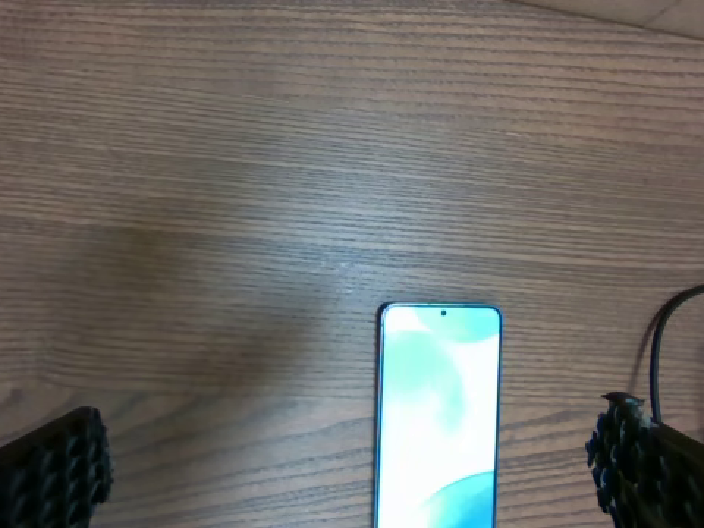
lateral correction for the phone at pixel (442, 338) (centimetres):
right: 6
the phone at pixel (442, 338) forward separation from the gripper tips along the approach axis (centimetres):
16
